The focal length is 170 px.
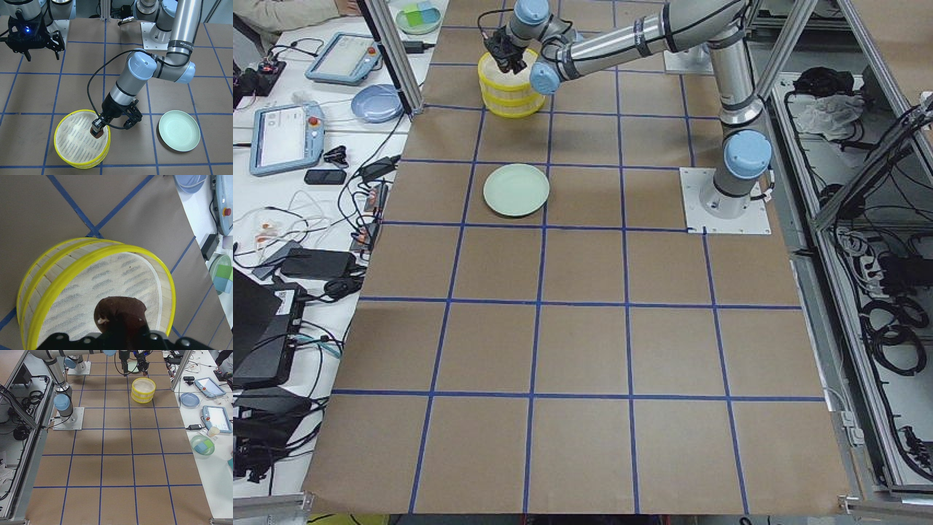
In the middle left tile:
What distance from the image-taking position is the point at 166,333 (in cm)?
31.2

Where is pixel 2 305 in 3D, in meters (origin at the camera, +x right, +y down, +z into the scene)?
(-0.176, 0.064, 0.256)

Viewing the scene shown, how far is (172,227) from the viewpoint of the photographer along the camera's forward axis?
463 millimetres

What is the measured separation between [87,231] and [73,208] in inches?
1.84

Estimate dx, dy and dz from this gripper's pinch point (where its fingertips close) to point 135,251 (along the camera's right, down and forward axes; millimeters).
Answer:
(12, -73, 76)

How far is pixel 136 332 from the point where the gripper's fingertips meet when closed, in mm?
40

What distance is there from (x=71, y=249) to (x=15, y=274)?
3.81 inches

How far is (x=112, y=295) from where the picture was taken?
0.914 ft

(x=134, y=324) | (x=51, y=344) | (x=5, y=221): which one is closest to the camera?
(x=51, y=344)

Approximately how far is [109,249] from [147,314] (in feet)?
0.55

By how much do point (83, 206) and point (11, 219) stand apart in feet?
0.39

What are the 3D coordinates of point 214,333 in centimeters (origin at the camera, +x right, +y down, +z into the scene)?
(43.5, 31.3, 74.9)

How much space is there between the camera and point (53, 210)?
10.99 inches

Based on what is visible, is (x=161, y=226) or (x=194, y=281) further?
(x=194, y=281)

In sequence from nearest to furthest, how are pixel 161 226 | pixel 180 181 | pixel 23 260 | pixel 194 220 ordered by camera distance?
pixel 23 260 → pixel 161 226 → pixel 180 181 → pixel 194 220

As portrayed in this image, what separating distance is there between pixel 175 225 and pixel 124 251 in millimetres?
303

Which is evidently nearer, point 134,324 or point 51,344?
point 51,344

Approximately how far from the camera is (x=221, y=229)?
2.447ft

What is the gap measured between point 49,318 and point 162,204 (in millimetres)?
361

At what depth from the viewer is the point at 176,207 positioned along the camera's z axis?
18.13 inches

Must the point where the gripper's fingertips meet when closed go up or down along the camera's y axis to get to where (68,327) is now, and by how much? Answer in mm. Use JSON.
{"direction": "down", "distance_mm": 38}

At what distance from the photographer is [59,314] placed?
0.24m

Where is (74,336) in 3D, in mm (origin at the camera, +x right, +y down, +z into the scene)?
(-67, 115, 264)

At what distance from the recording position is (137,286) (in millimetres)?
292

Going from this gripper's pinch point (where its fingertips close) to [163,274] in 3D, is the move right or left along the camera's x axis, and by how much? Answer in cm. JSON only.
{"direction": "right", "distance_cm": 6.7}

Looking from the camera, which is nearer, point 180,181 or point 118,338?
point 118,338

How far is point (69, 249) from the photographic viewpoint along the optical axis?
25.4 centimetres
